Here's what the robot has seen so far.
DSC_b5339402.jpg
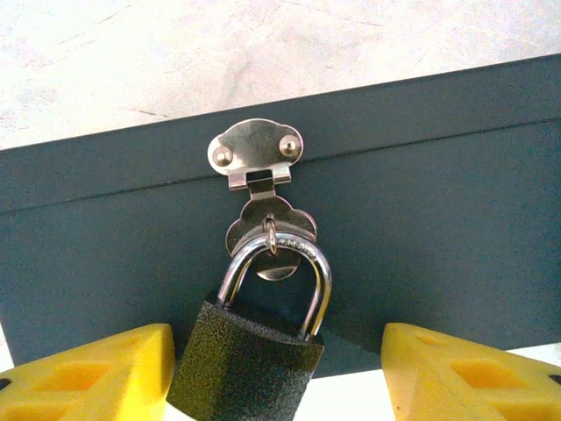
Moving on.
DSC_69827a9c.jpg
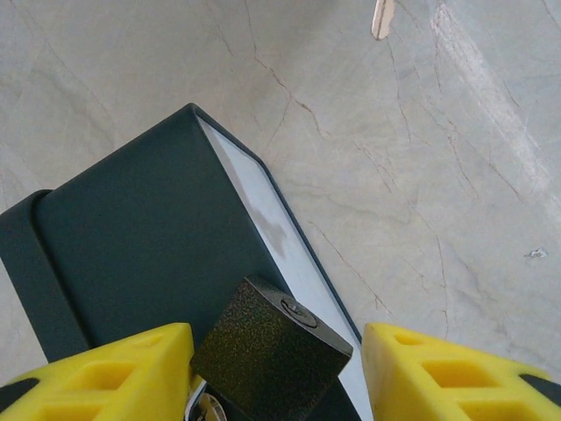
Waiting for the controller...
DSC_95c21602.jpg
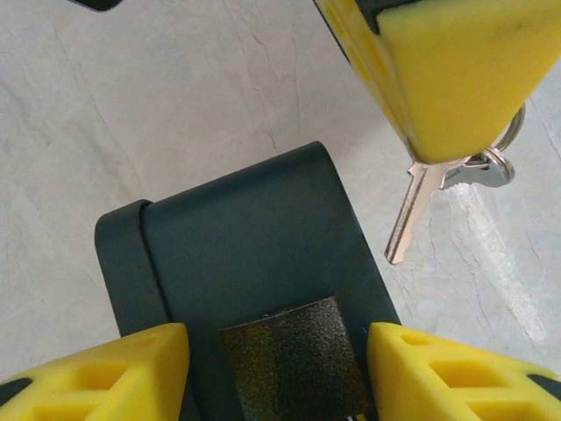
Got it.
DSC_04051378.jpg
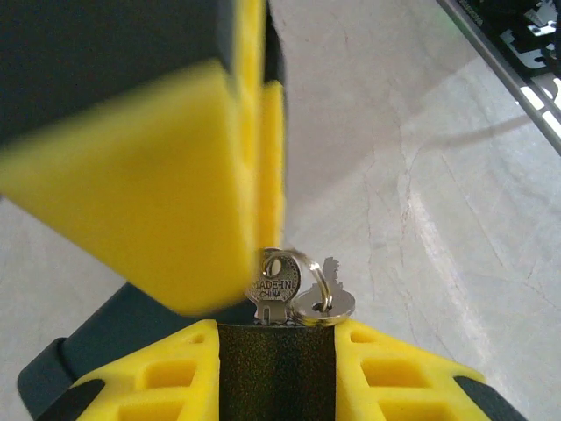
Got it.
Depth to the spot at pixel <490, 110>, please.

Approximately 31.2 centimetres.

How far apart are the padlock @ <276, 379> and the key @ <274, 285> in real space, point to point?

About 2.3 centimetres.

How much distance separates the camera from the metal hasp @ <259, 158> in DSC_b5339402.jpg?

Maybe 8.8 centimetres.

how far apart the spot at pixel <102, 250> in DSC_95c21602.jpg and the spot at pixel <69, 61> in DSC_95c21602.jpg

22.4 centimetres

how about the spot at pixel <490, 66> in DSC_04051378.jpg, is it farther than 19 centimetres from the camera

Yes.

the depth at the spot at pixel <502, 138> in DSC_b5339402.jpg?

About 9.0 centimetres from the camera.

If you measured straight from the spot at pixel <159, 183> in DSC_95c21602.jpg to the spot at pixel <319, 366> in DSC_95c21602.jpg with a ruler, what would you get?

Just about 18.4 centimetres.

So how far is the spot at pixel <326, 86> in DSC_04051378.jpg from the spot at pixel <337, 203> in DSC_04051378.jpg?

It's about 13.1 centimetres.

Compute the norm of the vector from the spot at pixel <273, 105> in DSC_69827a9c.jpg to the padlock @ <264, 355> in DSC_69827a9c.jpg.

About 17.6 centimetres apart.

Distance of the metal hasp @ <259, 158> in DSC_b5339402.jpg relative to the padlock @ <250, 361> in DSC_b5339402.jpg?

Around 4.9 centimetres, point to point.

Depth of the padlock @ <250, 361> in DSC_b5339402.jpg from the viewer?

7.8 centimetres from the camera.

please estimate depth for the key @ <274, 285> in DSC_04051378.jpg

Roughly 9.2 centimetres.

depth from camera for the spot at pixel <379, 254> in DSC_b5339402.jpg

9.4 centimetres, roughly.

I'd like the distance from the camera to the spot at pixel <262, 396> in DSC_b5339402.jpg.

I'd estimate 8.0 centimetres.

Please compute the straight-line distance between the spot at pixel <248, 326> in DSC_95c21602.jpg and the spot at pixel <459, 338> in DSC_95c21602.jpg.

Just about 16.9 centimetres.

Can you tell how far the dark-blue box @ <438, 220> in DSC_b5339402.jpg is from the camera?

Around 9.3 centimetres.

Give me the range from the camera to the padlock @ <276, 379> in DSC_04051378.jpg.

Its depth is about 7.9 centimetres.

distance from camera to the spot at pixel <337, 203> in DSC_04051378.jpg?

28.1 centimetres or so.

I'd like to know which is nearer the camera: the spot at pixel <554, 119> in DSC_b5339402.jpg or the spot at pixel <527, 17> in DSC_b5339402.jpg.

That would be the spot at pixel <554, 119> in DSC_b5339402.jpg.

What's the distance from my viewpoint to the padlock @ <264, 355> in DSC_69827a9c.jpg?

Around 7.7 centimetres.

